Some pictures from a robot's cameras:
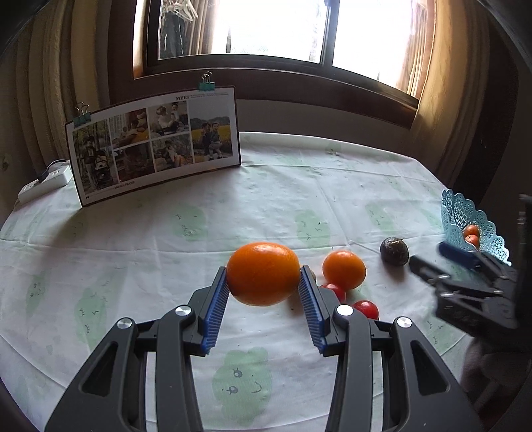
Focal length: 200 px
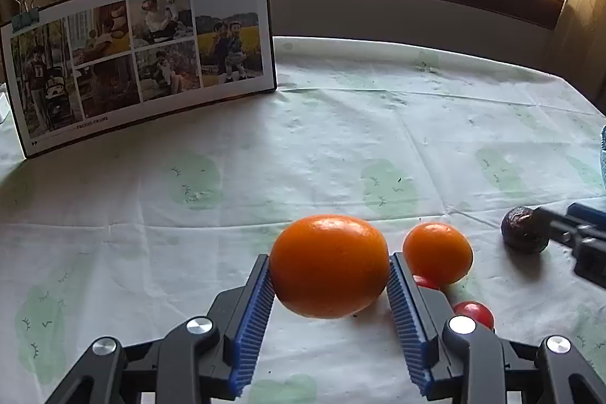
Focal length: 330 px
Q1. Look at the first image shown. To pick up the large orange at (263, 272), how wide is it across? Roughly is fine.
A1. 41 mm

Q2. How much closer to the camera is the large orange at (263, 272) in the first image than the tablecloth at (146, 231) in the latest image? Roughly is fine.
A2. 101 mm

